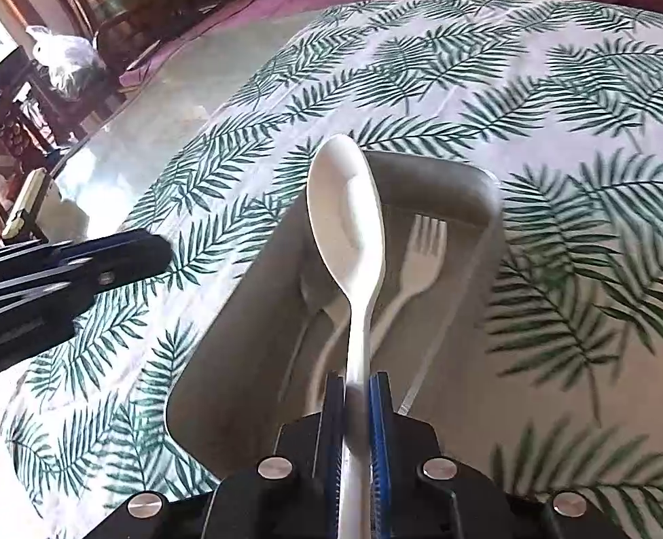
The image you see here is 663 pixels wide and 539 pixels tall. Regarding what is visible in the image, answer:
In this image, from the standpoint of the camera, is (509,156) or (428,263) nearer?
(428,263)

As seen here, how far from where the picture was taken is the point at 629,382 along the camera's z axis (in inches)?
6.79

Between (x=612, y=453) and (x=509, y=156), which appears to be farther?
(x=509, y=156)

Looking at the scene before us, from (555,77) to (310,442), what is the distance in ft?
1.272

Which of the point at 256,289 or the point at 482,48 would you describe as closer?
the point at 256,289

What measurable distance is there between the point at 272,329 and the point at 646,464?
0.757 feet

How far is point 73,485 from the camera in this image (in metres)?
0.264

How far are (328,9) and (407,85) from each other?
360mm

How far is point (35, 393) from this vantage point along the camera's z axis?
0.344 meters

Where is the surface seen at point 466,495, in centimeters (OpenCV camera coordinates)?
(2.5, 4.3, 6.8)

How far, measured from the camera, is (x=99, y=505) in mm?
245

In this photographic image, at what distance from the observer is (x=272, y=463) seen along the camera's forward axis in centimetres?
7.9

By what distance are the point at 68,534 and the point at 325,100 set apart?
1.581ft

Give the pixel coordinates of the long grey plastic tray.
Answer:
(223, 363)

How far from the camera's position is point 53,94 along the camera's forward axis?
1387 millimetres

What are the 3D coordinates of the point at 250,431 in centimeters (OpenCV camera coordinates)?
(-5.0, 9.7, 23.7)

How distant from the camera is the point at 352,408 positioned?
0.370 ft

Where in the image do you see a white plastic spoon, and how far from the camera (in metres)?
(348, 225), 0.153 metres

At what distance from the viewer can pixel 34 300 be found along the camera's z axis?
109 millimetres
